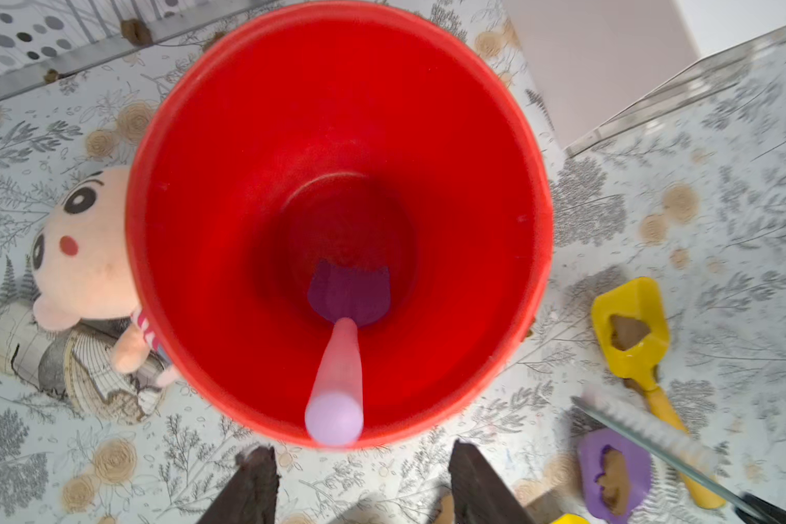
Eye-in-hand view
(1) Ignore everything else; how wide is the bucket? Measure in centimeters. Number only.
Solution: 20.9
(2) camera to the bucket distance pls
Measure in centimeters. Number only.
Solution: 20.8
